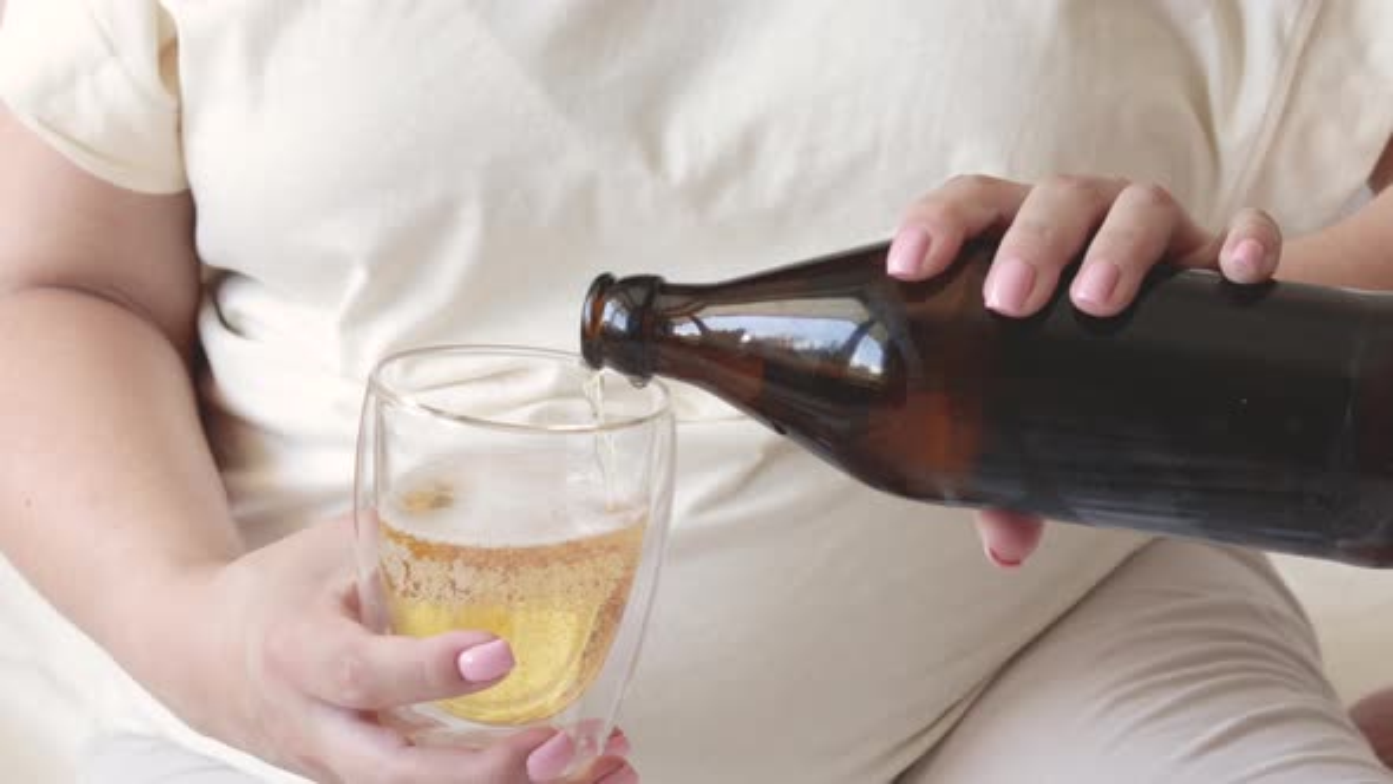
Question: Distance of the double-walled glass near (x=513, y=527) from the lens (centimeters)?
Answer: 67.2 centimeters

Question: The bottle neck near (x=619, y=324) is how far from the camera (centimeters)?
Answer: 70.2 centimeters

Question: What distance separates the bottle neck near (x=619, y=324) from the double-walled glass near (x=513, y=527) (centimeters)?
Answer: 6.8 centimeters

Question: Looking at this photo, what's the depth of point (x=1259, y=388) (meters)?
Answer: 0.670 meters

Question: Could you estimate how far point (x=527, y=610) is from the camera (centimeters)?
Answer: 67.1 centimeters

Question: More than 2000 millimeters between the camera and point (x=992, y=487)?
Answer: no

